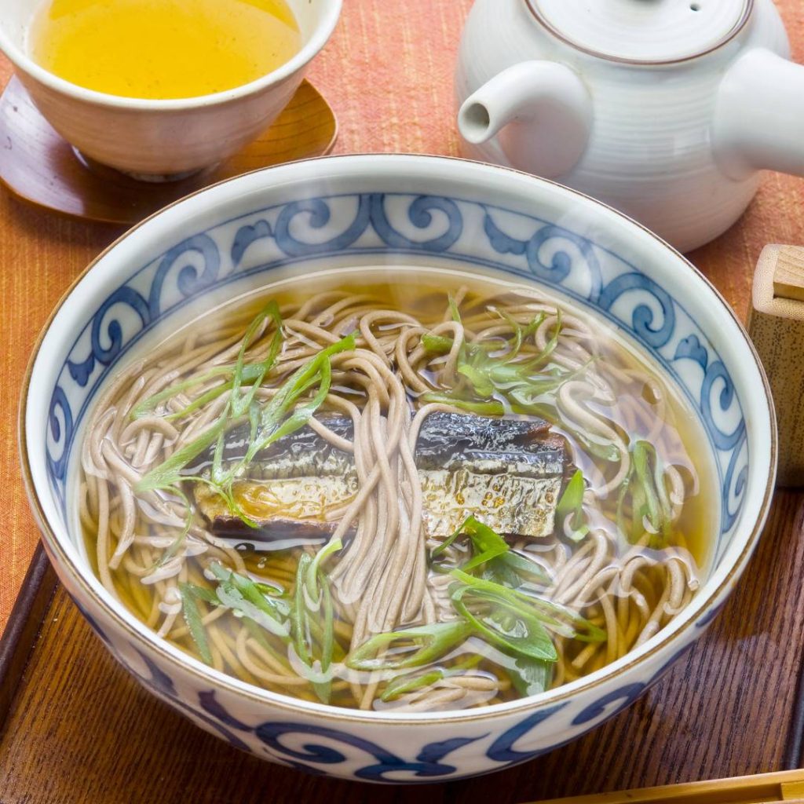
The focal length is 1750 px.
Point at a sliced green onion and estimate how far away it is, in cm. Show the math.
Pixel: (410, 648)
Edge pixels: (345, 663), (471, 630)
Apparent size = √((471 − 345)² + (663 − 630)²) = 130 px
Real size ≈ 3.0 cm
Depth = focal length × real size ÷ apparent size = 1750 × 3.0 ÷ 130 = 40.4 cm
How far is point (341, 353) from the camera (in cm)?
46.8
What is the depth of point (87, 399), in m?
0.43
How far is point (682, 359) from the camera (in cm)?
44.6
